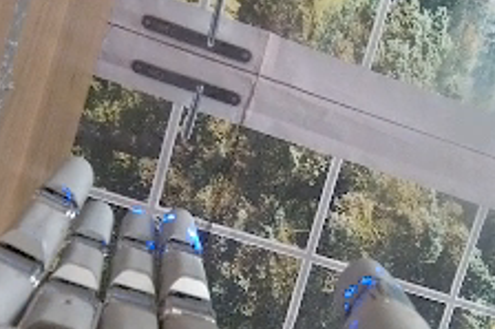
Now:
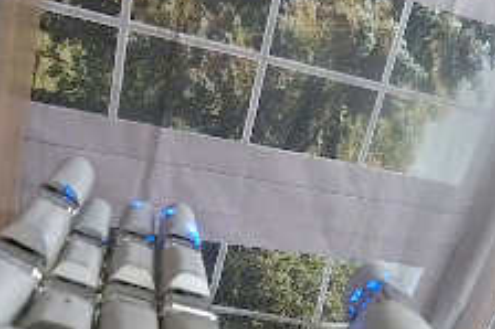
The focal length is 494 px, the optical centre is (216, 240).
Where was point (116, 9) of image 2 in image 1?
[143, 194]
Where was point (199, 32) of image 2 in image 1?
[236, 223]
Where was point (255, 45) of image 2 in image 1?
[299, 242]
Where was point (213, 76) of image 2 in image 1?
[248, 272]
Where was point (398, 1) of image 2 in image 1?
[471, 206]
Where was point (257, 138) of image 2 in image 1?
out of view
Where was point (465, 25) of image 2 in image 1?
out of view
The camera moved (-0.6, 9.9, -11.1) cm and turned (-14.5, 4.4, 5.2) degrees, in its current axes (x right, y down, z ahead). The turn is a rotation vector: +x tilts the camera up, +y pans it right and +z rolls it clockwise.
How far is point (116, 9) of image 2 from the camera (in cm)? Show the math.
Same point in image 1: (143, 194)
Lens distortion: small, but non-square pixels can throw off triangulation
Depth by eye ≈ 64.4 cm
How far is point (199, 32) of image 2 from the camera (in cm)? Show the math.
Same point in image 1: (236, 223)
Lens distortion: small, but non-square pixels can throw off triangulation
Depth by eye ≈ 67.4 cm
